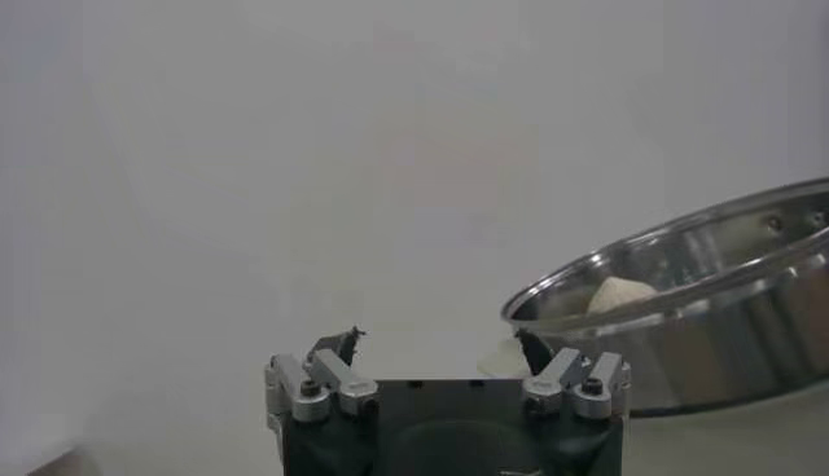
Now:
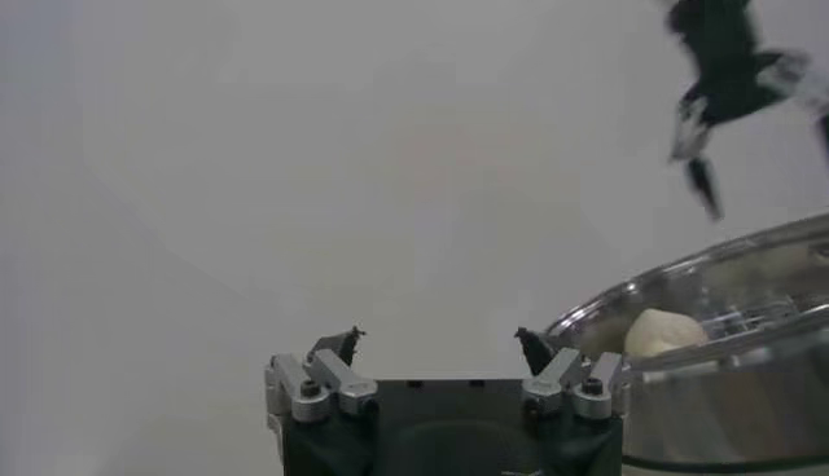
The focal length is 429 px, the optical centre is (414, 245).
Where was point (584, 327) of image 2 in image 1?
[550, 296]
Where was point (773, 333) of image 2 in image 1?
[712, 286]
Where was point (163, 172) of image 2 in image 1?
[134, 139]
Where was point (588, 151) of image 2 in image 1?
[562, 129]
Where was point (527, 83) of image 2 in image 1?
[505, 59]
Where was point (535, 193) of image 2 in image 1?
[510, 169]
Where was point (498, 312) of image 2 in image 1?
[470, 285]
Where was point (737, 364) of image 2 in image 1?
[680, 315]
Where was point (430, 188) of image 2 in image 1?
[406, 161]
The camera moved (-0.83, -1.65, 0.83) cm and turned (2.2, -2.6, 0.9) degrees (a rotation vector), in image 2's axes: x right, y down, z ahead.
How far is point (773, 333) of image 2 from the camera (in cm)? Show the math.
Match in image 1: (712, 286)
Lens distortion: small
Corrected for the turn = (712, 286) rotated by (-2.2, 2.6, -0.9) degrees = (744, 299)
Shift in y = 299 - 333 = -34 px
Pixels from centre = 299 - 245 = 54 px
Depth = (focal length · move down - pixels from centre · move ahead) / shift = (429 · (-1.65) - 54 · 0.83) / (-34) = (-707.85 - 44.82) / (-34) = -752.67 / (-34) = 22.1 cm
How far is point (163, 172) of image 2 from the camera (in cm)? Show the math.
Match in image 1: (134, 139)
Lens distortion: small
Corrected for the turn = (134, 139) rotated by (-2.2, 2.6, -0.9) degrees = (162, 163)
Shift in y = 163 - 172 = -9 px, too small to triangulate
Estimated depth ≈ 65.4 cm
